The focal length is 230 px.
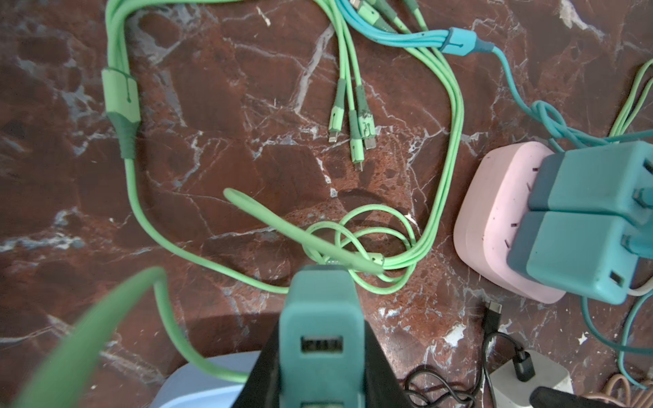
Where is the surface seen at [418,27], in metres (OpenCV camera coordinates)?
(0.071, -0.124, 0.172)

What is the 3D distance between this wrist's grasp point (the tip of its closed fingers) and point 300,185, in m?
0.085

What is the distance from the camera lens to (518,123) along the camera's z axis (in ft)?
0.658

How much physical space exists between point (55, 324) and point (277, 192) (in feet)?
0.429

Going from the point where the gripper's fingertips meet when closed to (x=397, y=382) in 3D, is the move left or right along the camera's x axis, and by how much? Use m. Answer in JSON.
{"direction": "right", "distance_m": 0.021}

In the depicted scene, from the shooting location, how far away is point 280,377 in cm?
7.1

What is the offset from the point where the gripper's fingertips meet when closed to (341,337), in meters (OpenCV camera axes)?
(0.006, -0.014, -0.026)

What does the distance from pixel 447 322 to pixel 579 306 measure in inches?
6.22

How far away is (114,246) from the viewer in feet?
0.412

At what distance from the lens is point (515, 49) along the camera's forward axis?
0.198 metres

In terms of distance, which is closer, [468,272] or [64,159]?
[64,159]

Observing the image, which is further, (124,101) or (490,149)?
(490,149)

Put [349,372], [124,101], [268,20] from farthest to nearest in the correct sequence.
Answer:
[268,20] → [124,101] → [349,372]

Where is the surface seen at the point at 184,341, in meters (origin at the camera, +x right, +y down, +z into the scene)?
(-0.082, 0.075, 0.133)

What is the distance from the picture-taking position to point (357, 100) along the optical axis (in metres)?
0.156

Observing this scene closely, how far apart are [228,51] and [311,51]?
5.2cm

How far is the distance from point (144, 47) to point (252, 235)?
11.6 centimetres

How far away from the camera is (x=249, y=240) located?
14.3 cm

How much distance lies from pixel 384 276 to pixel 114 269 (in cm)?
16.2

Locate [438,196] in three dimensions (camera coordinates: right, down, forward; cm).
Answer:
(8.4, -0.5, 17.1)

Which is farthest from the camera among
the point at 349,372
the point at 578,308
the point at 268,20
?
the point at 578,308

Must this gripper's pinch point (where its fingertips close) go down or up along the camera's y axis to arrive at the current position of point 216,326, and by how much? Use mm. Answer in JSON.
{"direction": "down", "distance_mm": 19}

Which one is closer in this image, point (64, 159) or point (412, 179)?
point (64, 159)

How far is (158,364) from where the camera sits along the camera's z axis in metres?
0.132

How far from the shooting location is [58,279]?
0.119 meters

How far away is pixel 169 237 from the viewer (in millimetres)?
132

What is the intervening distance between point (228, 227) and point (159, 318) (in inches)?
2.38
